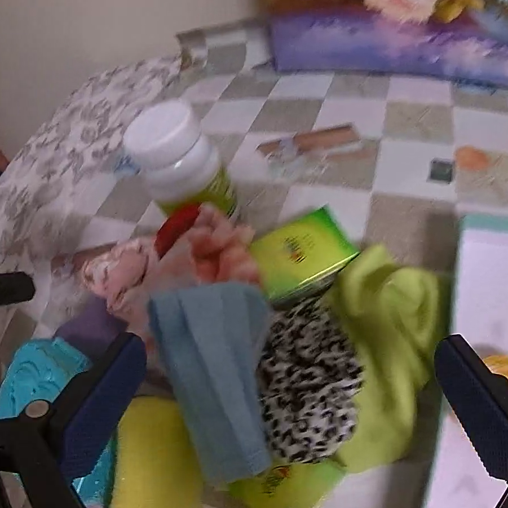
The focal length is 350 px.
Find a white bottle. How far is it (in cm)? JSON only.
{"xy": [182, 170], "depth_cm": 21.1}
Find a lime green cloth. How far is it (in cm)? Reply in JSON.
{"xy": [392, 308], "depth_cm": 17.6}
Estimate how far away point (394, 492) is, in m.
0.14
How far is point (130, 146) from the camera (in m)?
0.20
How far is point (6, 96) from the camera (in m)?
0.78
